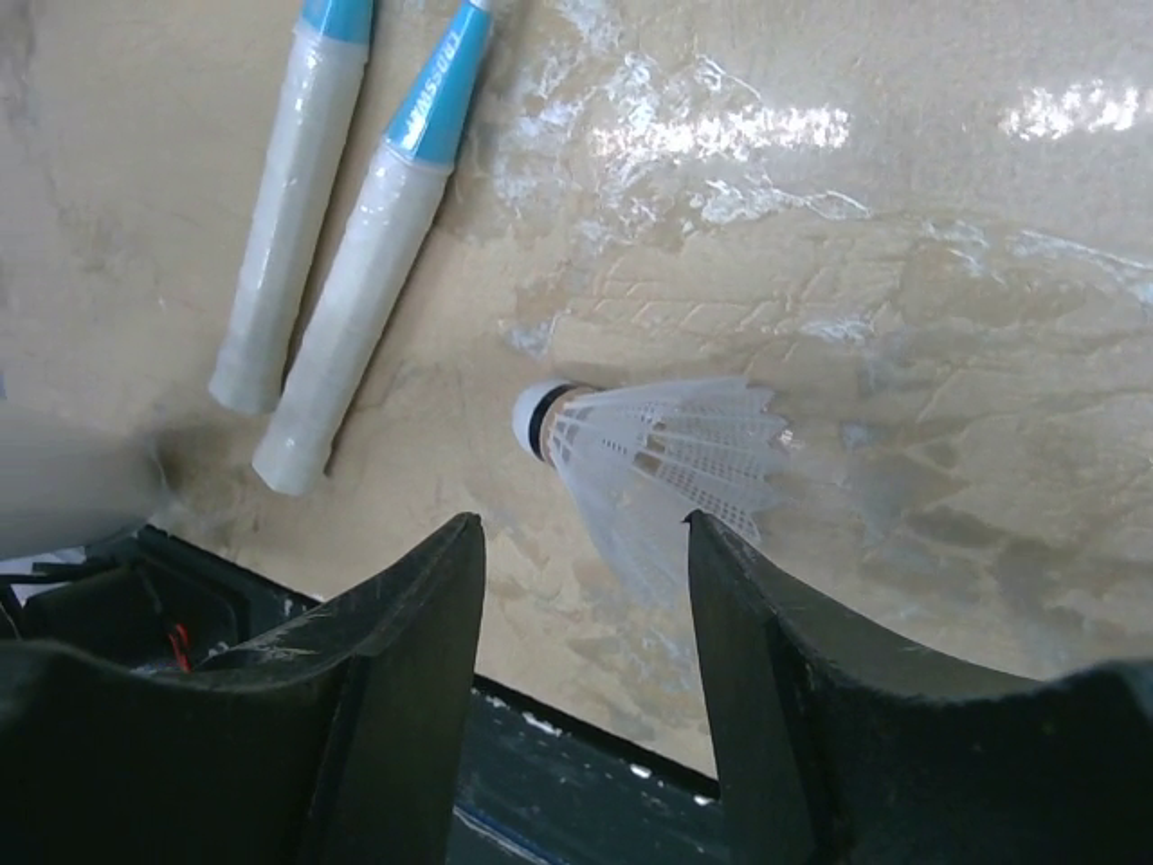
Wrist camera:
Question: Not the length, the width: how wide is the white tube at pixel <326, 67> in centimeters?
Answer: approx. 2.4 centimeters

